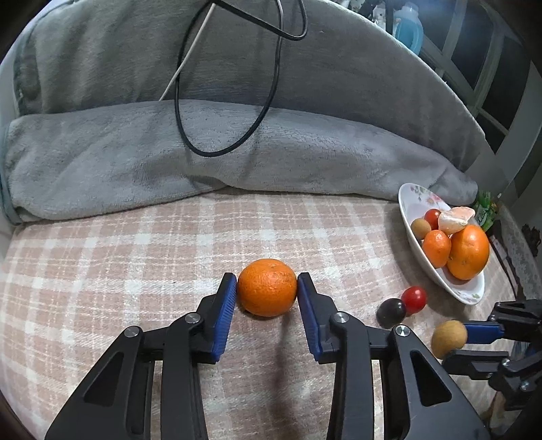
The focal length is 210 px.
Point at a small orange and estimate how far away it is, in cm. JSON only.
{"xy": [266, 287], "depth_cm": 10.8}
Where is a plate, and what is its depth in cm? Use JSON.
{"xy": [411, 200], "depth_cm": 21.9}
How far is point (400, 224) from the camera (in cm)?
21.7
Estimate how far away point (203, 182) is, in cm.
16.8
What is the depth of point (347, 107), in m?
0.19
